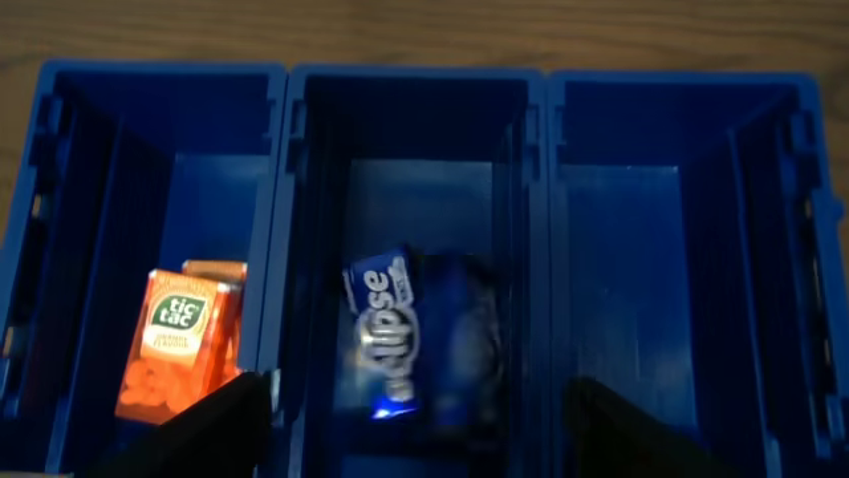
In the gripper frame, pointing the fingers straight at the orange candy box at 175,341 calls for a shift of 4.2 inches left and 1.9 inches down.
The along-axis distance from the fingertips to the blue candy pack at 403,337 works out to 3.0 inches.
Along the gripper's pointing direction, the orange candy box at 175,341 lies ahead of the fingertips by 2.6 inches.
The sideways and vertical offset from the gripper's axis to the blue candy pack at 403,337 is 0.4 inches left and 2.1 inches down.
